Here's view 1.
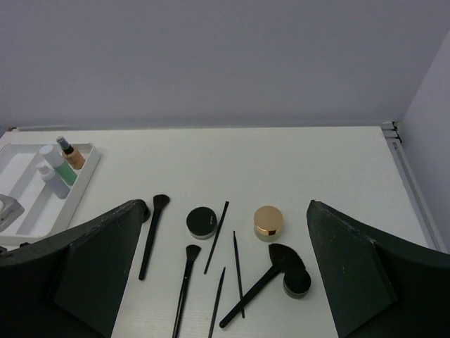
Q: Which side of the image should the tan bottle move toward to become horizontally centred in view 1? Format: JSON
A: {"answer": "right"}
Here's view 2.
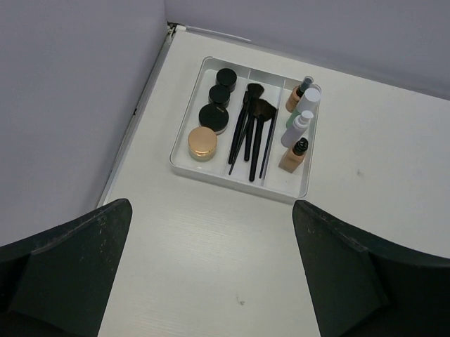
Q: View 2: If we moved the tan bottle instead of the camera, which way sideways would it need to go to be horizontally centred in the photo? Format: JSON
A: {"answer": "left"}
